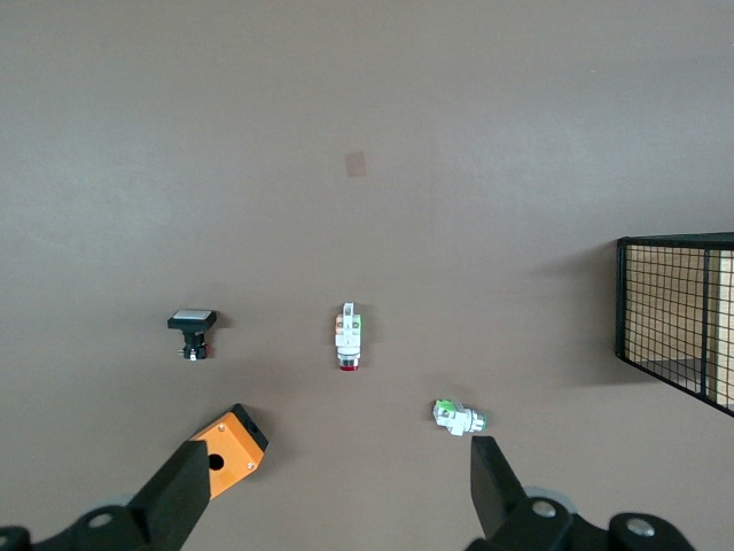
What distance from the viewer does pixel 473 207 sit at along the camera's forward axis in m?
0.55

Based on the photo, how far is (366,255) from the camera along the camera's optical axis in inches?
22.00

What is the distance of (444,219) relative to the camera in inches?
21.79

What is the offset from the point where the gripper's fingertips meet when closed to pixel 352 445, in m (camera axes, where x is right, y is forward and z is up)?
(-0.014, 0.425, -0.157)

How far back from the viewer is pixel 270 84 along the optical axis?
0.53m

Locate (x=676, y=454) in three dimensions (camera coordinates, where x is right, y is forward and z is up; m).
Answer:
(0.409, 0.590, -0.232)

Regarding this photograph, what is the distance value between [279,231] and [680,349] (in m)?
0.47

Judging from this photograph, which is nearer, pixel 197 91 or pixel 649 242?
pixel 649 242

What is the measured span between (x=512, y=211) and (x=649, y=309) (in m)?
0.19

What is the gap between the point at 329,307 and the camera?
0.57 metres

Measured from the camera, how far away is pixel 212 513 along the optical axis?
1.971 ft

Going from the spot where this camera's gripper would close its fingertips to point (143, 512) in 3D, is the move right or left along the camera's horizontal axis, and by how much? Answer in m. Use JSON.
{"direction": "left", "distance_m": 0.048}

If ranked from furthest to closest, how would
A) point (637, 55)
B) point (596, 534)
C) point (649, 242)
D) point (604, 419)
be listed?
point (604, 419), point (637, 55), point (649, 242), point (596, 534)

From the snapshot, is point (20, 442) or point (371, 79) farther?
point (20, 442)

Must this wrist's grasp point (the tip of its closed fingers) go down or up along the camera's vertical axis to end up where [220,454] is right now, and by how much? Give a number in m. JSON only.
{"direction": "down", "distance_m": 0.143}

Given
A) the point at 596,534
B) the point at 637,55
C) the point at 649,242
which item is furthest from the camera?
the point at 637,55

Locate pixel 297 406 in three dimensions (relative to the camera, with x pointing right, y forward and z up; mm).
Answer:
(-96, 583, -166)

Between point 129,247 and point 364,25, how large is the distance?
39.7 centimetres

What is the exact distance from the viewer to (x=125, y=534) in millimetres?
97

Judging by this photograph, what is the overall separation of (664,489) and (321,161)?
629 millimetres

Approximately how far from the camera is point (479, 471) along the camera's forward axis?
5.37 inches

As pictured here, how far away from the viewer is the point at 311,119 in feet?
1.77

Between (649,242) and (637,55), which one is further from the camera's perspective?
(637,55)

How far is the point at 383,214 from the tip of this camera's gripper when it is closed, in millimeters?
415

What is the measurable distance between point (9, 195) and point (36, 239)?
0.06 m

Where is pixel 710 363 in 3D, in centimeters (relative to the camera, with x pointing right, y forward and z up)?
(32.4, 41.9, -7.9)

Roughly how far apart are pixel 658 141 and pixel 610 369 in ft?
0.95
